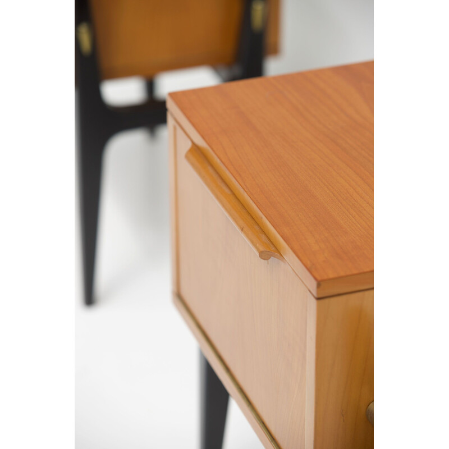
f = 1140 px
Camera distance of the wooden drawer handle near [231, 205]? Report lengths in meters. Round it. About 1.2 m.
